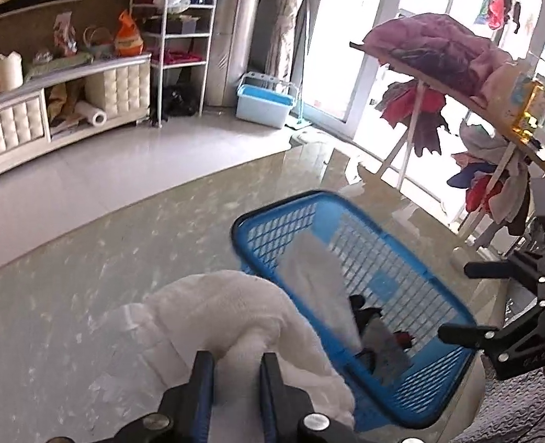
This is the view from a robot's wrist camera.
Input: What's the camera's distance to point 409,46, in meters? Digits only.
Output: 0.727
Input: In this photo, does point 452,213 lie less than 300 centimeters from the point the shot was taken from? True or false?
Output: true
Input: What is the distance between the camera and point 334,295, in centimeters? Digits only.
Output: 33.6
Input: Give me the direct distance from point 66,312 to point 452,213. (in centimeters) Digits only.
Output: 191.1
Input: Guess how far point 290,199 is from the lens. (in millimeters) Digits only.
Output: 384
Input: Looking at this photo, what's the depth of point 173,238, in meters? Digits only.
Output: 0.484
